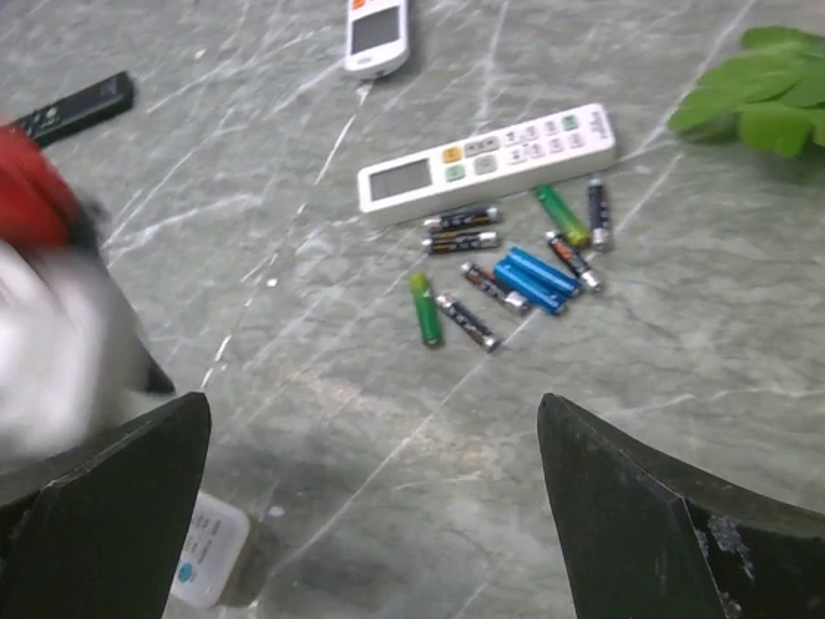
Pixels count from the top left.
If you number the objects in this photo along a horizontal line so that the white remote @ 565,145 gets a larger number than the remote control @ 219,534, do you start counting from the right or left?
Answer:
left
Which way should I slide the picture under the crop box to centre the remote control @ 219,534, right or left?
Answer:
right
In pixel coordinates with the origin at the top-left and y increasing downward, which has the smaller y value: the white remote @ 565,145 or the remote control @ 219,534?
Answer:
the white remote
